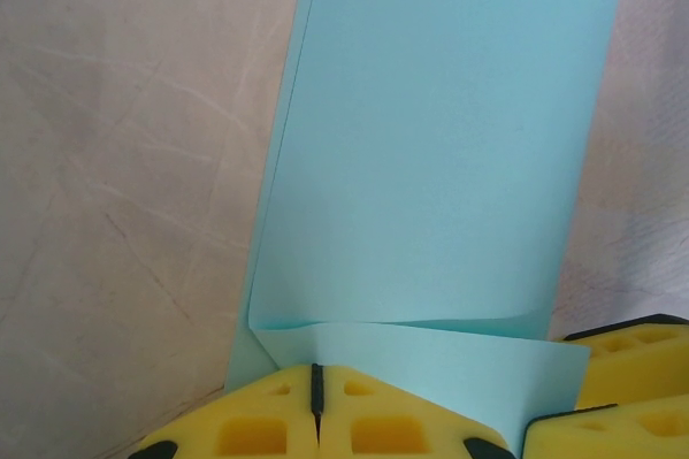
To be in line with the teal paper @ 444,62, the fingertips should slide 2.6 centimeters to the right.
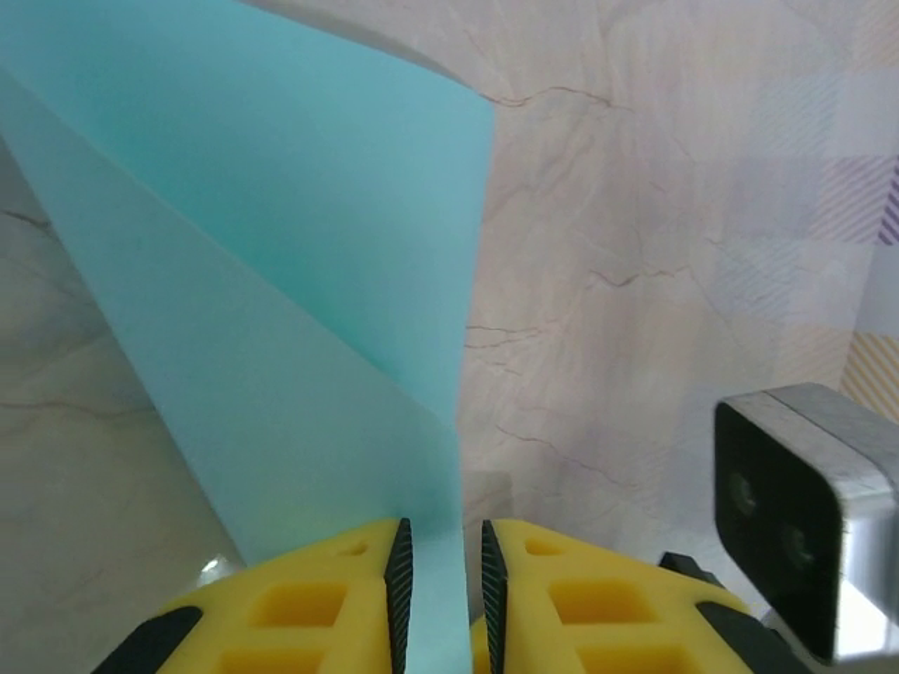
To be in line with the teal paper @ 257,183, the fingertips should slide 2.7 centimeters to the left.
